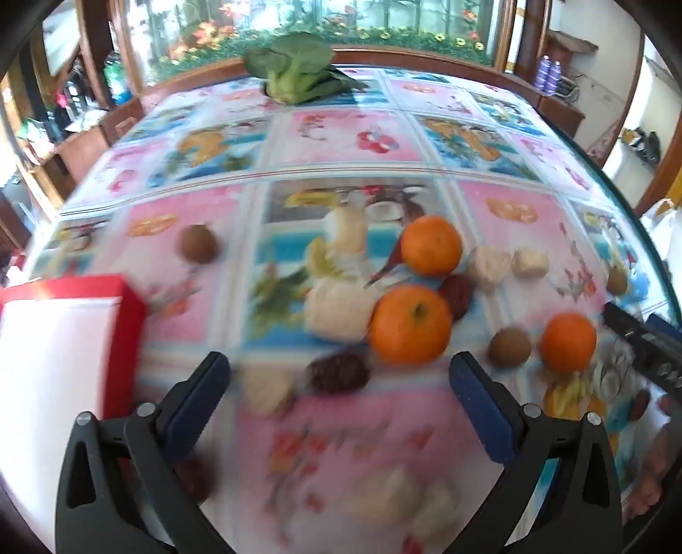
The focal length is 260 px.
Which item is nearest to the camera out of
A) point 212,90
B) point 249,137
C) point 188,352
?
point 188,352

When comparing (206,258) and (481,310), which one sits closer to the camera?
(481,310)

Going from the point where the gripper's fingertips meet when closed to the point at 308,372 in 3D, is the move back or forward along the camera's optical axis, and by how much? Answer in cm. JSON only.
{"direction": "back", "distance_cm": 2.3}

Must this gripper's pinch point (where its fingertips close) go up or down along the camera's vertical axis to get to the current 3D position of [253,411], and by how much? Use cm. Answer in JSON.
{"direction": "down", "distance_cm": 2.1}

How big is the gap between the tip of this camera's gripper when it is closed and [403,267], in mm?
54

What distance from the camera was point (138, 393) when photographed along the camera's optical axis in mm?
99

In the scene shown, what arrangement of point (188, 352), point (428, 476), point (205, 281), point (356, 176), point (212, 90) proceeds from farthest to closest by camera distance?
point (212, 90) > point (356, 176) > point (205, 281) > point (188, 352) > point (428, 476)

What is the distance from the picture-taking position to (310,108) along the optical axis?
262mm

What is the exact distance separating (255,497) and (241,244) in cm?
13.5

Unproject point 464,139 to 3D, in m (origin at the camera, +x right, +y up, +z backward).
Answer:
(0.128, 0.143, -0.216)

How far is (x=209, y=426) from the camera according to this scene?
93 mm

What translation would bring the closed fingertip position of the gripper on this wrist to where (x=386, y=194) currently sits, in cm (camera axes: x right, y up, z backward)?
(3.2, 9.2, -3.6)

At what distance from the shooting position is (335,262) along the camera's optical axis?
138 mm

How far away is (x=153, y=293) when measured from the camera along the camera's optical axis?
132mm

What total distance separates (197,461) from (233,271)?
0.10 m

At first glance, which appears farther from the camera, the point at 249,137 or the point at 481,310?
the point at 249,137

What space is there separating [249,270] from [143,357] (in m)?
0.08

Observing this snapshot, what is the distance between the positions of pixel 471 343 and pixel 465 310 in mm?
17

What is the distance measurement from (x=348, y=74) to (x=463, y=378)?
1.524 ft

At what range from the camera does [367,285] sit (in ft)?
0.42

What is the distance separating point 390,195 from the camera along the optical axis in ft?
0.54

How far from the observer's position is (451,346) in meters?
0.11

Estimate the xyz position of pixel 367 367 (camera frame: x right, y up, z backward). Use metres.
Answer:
(0.011, -0.034, -0.098)

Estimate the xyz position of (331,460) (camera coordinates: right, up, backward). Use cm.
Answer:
(-0.3, -7.1, -8.7)

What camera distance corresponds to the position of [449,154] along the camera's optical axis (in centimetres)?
19.8

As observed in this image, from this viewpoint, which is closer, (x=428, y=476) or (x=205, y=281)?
(x=428, y=476)
